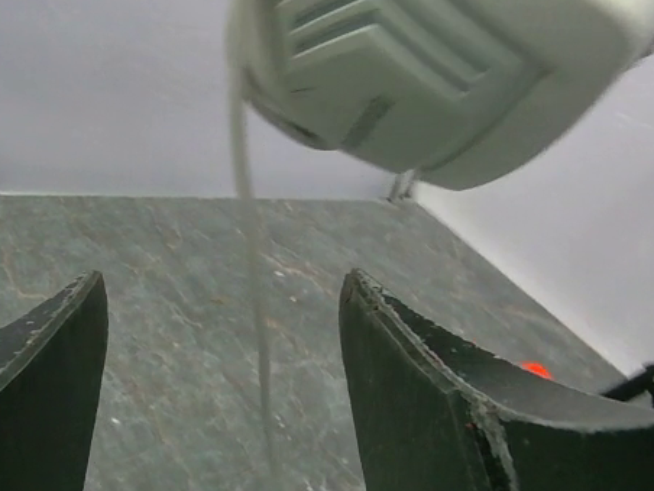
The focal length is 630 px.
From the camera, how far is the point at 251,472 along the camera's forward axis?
1.513ft

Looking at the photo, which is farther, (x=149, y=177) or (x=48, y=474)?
(x=149, y=177)

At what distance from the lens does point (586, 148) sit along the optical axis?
31.24 inches

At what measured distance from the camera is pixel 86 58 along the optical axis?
28.99 inches

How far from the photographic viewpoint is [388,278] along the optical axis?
77.0cm

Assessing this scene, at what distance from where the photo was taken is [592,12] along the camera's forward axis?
110mm

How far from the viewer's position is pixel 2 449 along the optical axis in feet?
0.247

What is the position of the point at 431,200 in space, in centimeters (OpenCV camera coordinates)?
(16.1, -7.2, 102.2)

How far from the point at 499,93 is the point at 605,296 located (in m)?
0.711

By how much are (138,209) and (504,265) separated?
490mm

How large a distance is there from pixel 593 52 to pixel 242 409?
17.57 inches

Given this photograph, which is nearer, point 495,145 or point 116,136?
point 495,145

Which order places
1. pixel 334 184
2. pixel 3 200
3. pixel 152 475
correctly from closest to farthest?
pixel 152 475, pixel 3 200, pixel 334 184

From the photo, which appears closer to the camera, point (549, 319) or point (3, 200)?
point (3, 200)

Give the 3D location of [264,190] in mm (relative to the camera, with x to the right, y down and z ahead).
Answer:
(-100, -85, 962)

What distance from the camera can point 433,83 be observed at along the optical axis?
0.136 meters

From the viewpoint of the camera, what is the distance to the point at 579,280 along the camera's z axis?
80.7 cm

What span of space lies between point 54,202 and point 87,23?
0.731ft

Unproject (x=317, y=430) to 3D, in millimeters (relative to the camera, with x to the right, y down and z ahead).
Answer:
(-10, 149, 518)

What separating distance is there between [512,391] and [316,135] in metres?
0.121

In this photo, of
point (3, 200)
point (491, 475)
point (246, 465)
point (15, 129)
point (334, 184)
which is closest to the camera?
point (491, 475)

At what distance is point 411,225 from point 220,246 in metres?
0.314

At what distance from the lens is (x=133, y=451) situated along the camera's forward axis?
44.4 centimetres
